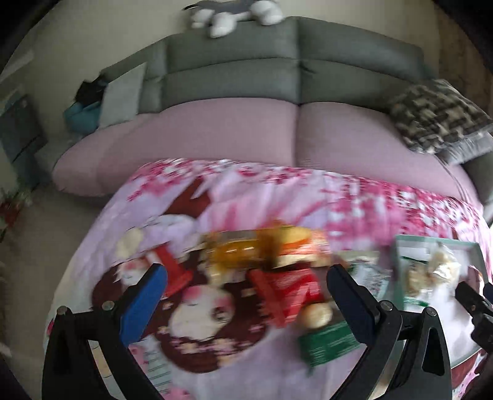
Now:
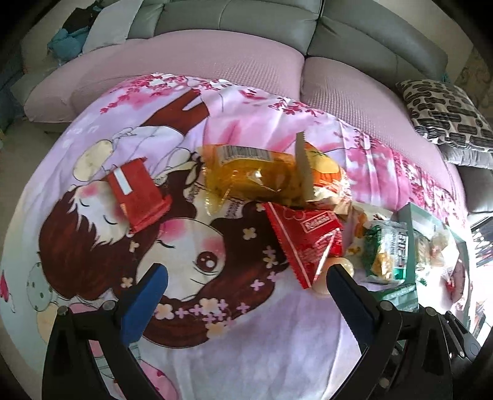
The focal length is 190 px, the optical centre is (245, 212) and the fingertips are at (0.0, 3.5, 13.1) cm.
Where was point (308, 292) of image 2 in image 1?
[295, 332]
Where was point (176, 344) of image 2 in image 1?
[198, 370]
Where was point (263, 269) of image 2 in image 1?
[260, 317]
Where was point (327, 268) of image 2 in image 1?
[305, 313]
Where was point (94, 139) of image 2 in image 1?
[127, 225]
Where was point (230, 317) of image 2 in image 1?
[237, 351]
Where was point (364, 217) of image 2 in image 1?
[345, 264]
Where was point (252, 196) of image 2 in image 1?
[248, 265]
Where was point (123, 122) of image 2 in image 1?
[148, 211]
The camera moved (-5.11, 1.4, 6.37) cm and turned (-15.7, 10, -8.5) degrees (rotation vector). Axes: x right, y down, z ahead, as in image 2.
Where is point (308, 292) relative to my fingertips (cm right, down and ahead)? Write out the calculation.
Same point in image 1: (295, 332)
Lens distortion: large, but it mostly cancels out here
Without the rotation = (295, 332) rotated by (15.7, -10, 8.5) degrees = (245, 270)
Disparity in x = 245 - 308 = -63 px
Pixels from centre = 245 - 245 = 0 px
Depth = (focal length * move right - pixels from centre * move ahead) / disparity = (190 * (-5.11) - 0 * 6.37) / (-63) = (-970.9 - 0) / (-63) = -970.9 / (-63) = 15.4 cm
Right of the camera: about 5.7 cm
Down from the camera: about 7.3 cm
Offset = (right, down, depth) - fingertips = (5.7, 7.3, 15.4) - (0.0, 3.5, 13.1) = (5.7, 3.8, 2.3) cm
Between the fingers? no
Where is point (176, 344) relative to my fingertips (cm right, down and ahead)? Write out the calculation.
Same point in image 1: (198, 370)
Lens distortion: too large to triangulate
Depth: about 12.5 cm
Right of the camera: about -5.9 cm
Down from the camera: about 11.4 cm
Offset = (right, down, depth) - fingertips = (-5.9, 11.4, 12.5) - (0.0, 3.5, 13.1) = (-5.9, 7.9, -0.6) cm
Between the fingers? no
